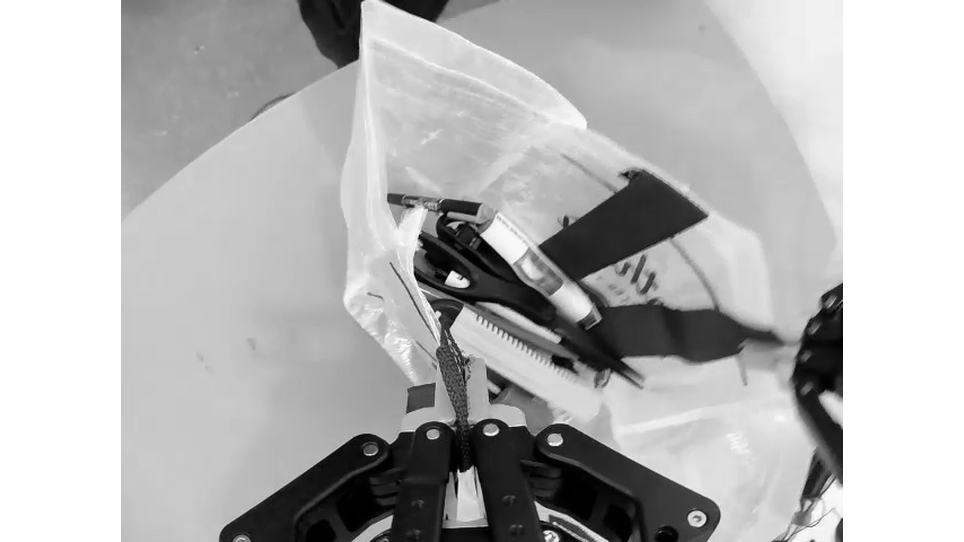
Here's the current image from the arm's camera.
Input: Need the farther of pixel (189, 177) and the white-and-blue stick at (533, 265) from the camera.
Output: Pixel (189, 177).
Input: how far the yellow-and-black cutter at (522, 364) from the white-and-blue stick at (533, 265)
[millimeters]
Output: 60 mm.
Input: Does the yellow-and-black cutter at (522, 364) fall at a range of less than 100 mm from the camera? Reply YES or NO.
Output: NO.
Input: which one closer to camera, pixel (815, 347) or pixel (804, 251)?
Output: Pixel (815, 347).
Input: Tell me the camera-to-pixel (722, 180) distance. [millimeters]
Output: 467 mm.
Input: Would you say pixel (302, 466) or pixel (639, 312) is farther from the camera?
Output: Pixel (302, 466).
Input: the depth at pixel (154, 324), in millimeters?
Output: 300 mm.
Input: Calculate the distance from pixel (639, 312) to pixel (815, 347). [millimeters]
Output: 114 mm.
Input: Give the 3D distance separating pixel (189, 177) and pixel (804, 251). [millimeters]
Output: 828 mm.
